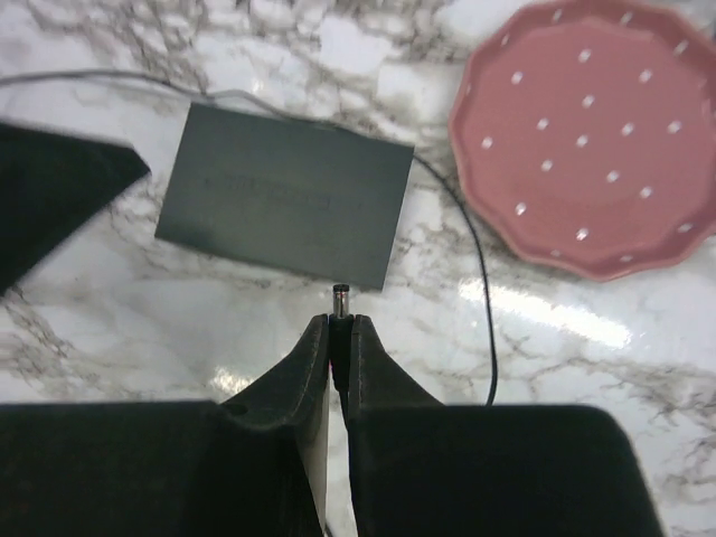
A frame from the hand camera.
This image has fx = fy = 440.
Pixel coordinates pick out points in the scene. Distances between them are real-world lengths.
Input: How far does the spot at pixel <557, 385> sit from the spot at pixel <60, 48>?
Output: ~446mm.
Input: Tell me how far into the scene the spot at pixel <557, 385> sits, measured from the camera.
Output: ~296mm.
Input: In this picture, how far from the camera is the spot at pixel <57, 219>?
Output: ~132mm.
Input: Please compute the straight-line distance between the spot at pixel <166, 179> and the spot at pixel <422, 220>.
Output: ~191mm.
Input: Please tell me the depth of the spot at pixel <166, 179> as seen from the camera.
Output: ~324mm.
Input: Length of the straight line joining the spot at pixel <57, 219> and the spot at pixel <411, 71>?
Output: ~263mm.
